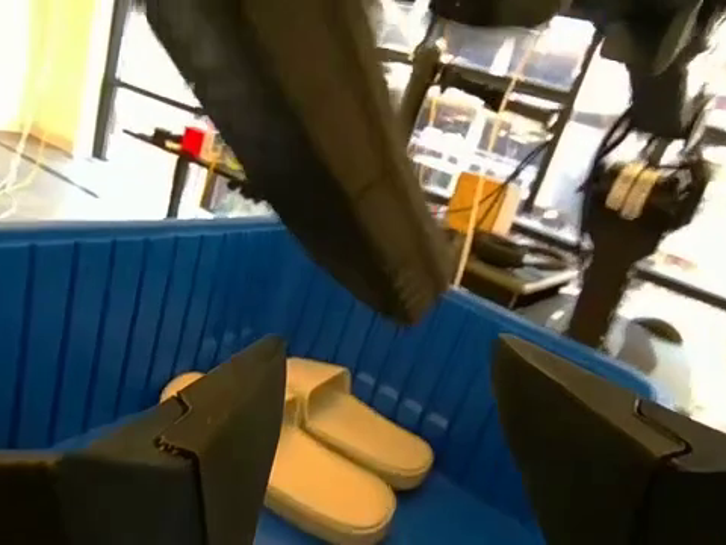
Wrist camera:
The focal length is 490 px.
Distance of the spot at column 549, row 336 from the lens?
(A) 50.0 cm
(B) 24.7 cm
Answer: A
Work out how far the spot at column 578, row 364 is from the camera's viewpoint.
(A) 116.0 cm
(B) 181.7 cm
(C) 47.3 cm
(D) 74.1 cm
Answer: C
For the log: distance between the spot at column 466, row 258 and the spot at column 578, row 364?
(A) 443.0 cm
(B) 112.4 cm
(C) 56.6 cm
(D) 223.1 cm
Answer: C
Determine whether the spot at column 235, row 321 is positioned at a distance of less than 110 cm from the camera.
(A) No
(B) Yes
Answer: B
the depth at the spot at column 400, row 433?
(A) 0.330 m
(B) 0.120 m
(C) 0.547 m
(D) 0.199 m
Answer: C
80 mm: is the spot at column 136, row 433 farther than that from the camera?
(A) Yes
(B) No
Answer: B
